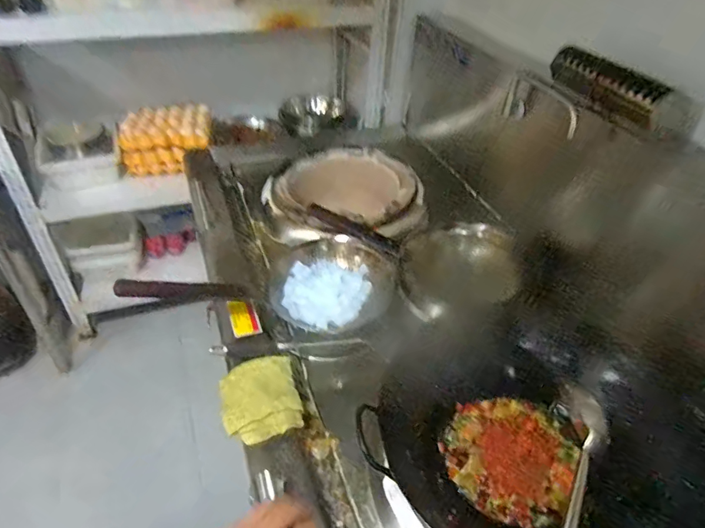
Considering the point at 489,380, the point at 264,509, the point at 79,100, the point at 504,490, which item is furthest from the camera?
the point at 79,100

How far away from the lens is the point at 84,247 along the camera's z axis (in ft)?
5.164

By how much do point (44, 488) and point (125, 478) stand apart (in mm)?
268

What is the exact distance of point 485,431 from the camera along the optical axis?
2.483 ft

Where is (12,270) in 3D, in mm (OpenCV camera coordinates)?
(-1051, 21, 1453)

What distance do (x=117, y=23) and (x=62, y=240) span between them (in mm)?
688

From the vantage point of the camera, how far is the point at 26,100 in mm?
1312

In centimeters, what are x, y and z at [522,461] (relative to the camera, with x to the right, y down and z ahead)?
(26.2, 30.5, 72.5)

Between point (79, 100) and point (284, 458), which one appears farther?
point (79, 100)

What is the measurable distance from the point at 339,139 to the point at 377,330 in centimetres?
93.1

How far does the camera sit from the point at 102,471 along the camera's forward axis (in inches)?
65.13

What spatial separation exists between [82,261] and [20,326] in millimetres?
283

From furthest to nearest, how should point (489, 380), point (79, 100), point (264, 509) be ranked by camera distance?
point (79, 100), point (489, 380), point (264, 509)

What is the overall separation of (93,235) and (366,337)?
1139 mm

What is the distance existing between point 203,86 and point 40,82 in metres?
0.512

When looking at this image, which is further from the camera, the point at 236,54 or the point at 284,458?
the point at 236,54

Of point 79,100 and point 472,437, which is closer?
point 472,437

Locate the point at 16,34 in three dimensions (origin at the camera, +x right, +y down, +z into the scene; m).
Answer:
(-0.804, -0.549, 1.123)

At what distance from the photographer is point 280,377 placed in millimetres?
795

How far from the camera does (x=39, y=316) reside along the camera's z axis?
5.168 ft

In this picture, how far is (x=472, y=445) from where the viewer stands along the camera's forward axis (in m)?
0.736

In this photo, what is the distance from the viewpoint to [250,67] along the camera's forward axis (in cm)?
168.7

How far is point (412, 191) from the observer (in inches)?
47.25
